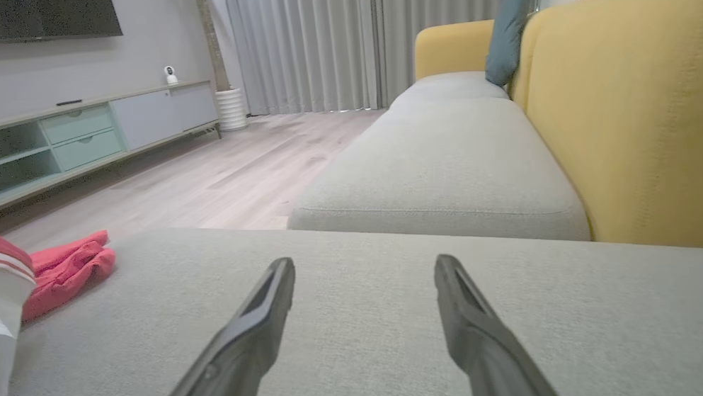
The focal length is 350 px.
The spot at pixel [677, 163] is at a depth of 43.3 centimeters.
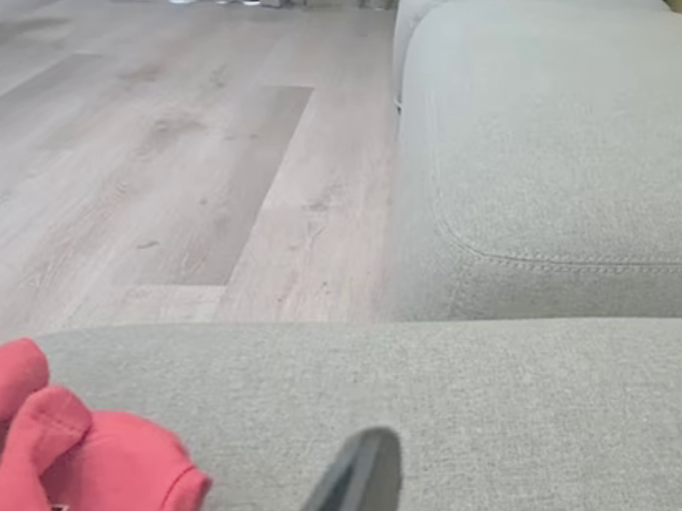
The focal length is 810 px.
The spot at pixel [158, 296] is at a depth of 127.8 centimeters.
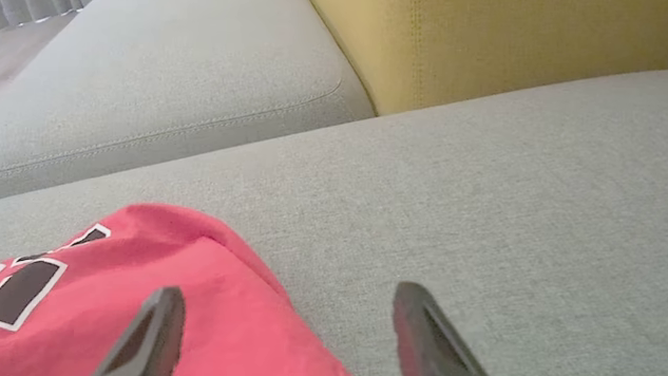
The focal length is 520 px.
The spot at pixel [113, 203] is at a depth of 37.2 centimeters.
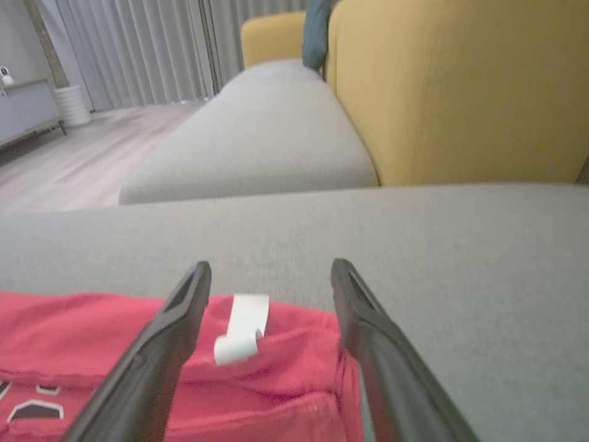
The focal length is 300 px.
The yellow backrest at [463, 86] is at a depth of 46.5 centimeters.
